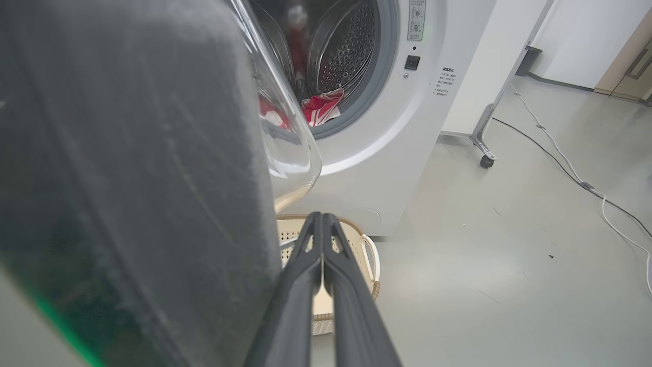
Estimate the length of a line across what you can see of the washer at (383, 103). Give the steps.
Actual size ≈ 18.1 cm
Endpoints: (352, 91), (441, 128)
Apparent size = √((441 - 352)² + (128 - 91)²) = 96 px
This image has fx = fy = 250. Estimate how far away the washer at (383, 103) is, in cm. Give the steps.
Distance = focal length × actual size / apparent size = 250 × 18.1 / 96 = 47.1 cm
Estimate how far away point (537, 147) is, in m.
1.352
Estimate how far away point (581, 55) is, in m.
2.369
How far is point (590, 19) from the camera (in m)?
2.139
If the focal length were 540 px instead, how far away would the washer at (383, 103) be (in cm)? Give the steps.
Distance = focal length × actual size / apparent size = 540 × 18.1 / 96 = 101.8 cm
